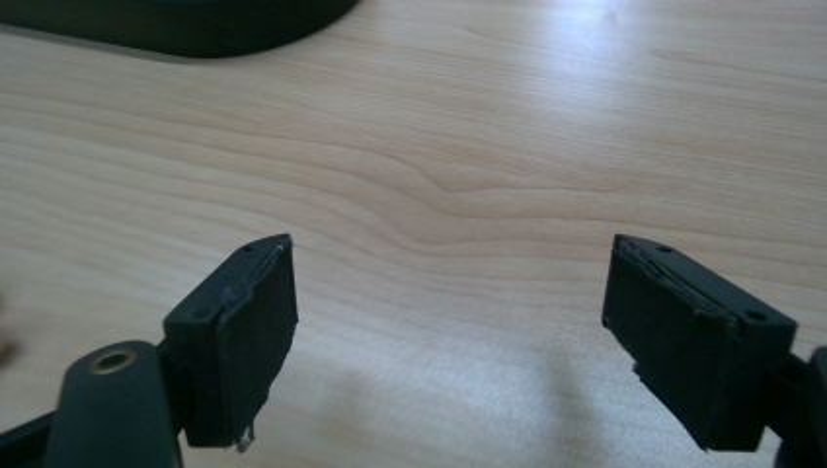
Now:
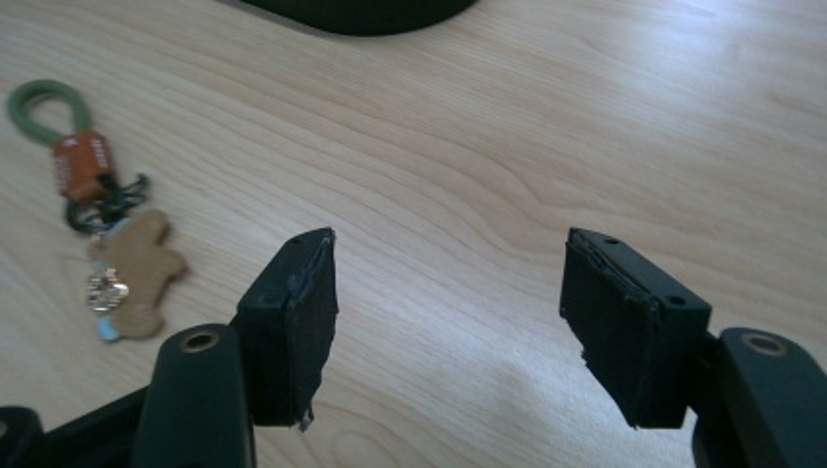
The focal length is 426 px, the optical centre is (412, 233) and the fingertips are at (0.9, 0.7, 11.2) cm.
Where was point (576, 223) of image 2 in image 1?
[488, 205]
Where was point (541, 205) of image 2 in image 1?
[445, 193]
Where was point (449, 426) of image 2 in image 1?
out of view
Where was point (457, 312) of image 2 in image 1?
[364, 331]
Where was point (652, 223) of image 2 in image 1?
[568, 190]
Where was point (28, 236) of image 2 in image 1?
out of view
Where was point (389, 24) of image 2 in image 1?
[260, 41]
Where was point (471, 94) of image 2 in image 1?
[355, 94]
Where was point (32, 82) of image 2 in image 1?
out of view
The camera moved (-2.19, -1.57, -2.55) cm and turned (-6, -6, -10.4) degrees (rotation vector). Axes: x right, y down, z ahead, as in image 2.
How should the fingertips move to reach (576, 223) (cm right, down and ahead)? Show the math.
Match in image 1: (488, 205)
Lens distortion: small
With the camera's turn undone = (488, 205) rotated by (6, 6, 10.4) degrees = (544, 178)
Disparity in y = 178 − 223 = -45 px
Pixels from centre = 178 − 233 = -55 px
Depth = (focal length × move down − pixels from centre × move ahead) ÷ disparity = (426 × (-1.57) − (-55) × (-2.55)) ÷ (-45) = (-668.82 − 140.25) ÷ (-45) = -809.07 ÷ (-45) = 18.0 cm
Right of the camera = (x − centre x) × depth ÷ focal length = (576 − 412) × 18.0 ÷ 426 = 6.9 cm
Down from the camera = (y − centre y) × depth ÷ focal length = (223 − 233) × 18.0 ÷ 426 = -0.4 cm
Offset = (right, down, depth) − fingertips = (6.9, -0.4, 18.0) − (0.9, 0.7, 11.2) = (6.0, -1.1, 6.8) cm
Between the fingers? no
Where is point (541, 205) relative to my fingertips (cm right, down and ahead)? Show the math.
Match in image 1: (445, 193)
Lens distortion: small
With the camera's turn undone = (445, 193) rotated by (6, 6, 10.4) degrees = (502, 158)
Disparity in y = 158 − 205 = -47 px
Pixels from centre = 158 − 233 = -75 px
Depth = (focal length × move down − pixels from centre × move ahead) ÷ disparity = (426 × (-1.57) − (-75) × (-2.55)) ÷ (-47) = (-668.82 − 191.25) ÷ (-47) = -860.07 ÷ (-47) = 18.3 cm
Right of the camera = (x − centre x) × depth ÷ focal length = (541 − 412) × 18.3 ÷ 426 = 5.5 cm
Down from the camera = (y − centre y) × depth ÷ focal length = (205 − 233) × 18.3 ÷ 426 = -1.2 cm
Offset = (right, down, depth) − fingertips = (5.5, -1.2, 18.3) − (0.9, 0.7, 11.2) = (4.6, -1.9, 7.1) cm
Between the fingers? no
